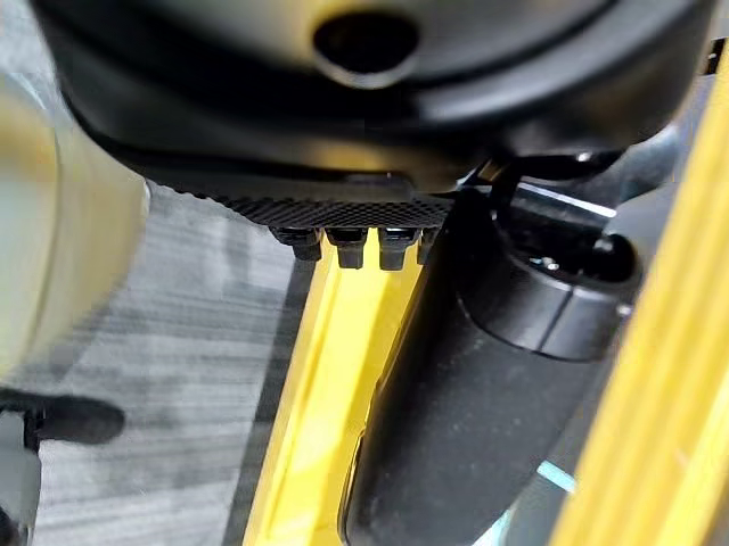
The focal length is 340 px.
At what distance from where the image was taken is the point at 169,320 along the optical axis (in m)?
0.562

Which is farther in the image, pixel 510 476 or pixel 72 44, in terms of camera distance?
pixel 510 476

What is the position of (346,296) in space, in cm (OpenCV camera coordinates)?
(-4.9, 1.4, 50.2)

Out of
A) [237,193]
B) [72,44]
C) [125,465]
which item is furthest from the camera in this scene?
[125,465]

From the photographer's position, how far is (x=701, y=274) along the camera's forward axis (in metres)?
0.174

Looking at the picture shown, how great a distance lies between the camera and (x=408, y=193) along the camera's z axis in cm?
6.8

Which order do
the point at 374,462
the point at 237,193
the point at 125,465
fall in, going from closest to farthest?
1. the point at 237,193
2. the point at 374,462
3. the point at 125,465

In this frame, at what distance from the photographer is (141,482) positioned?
595mm

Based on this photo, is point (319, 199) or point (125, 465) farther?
point (125, 465)

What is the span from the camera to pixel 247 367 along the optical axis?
25.63 inches

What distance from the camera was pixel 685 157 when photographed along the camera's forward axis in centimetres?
20.6

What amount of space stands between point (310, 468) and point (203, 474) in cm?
26.3

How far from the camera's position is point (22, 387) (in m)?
0.479

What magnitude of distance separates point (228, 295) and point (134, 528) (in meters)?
0.446

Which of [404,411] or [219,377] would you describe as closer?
[404,411]

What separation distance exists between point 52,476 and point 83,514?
0.091m

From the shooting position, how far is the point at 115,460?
0.566 meters

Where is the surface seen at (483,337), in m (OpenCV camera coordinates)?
(0.019, 0.009, 0.065)

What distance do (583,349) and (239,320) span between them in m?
0.634

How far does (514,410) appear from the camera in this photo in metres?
0.071

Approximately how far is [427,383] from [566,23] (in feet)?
0.205

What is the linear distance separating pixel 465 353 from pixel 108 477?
2.436 ft

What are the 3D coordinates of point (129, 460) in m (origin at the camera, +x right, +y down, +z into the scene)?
(-0.420, 0.289, 0.577)
